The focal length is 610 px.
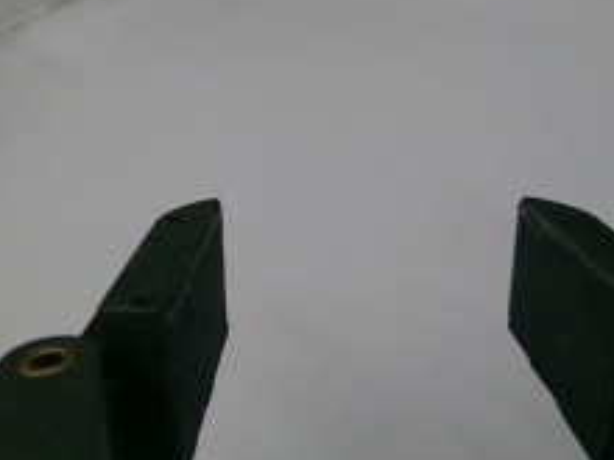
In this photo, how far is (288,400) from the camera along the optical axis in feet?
0.59

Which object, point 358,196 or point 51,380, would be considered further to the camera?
point 358,196

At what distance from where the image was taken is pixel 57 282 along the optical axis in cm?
22.4

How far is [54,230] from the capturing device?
244 mm

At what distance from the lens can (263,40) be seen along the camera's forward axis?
0.33 m

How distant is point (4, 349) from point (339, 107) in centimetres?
16.8

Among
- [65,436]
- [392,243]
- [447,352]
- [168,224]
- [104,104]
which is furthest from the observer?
[104,104]

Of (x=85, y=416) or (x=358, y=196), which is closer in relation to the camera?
(x=85, y=416)

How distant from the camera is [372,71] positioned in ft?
0.97

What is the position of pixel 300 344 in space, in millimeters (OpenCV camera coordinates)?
(-2, 36, 194)

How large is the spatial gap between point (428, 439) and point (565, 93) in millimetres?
175

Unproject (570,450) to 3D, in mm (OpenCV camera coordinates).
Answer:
(70, 58, 161)

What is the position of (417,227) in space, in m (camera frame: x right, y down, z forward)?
(0.041, -0.001, 0.222)

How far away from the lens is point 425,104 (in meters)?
0.27

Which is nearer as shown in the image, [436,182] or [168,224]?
[168,224]

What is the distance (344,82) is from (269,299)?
0.13 metres

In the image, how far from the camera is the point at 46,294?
0.22m

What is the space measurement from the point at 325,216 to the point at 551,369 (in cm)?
14.7

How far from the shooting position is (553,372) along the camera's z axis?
0.09 meters

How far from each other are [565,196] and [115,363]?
0.637 feet

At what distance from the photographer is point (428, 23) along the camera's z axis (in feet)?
1.06

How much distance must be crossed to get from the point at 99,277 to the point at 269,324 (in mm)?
69

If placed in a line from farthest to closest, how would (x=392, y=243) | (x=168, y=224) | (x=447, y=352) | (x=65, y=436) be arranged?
(x=392, y=243)
(x=447, y=352)
(x=168, y=224)
(x=65, y=436)
